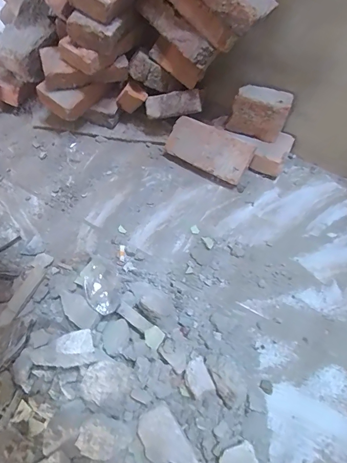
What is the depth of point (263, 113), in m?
0.661
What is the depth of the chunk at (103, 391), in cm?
42.6
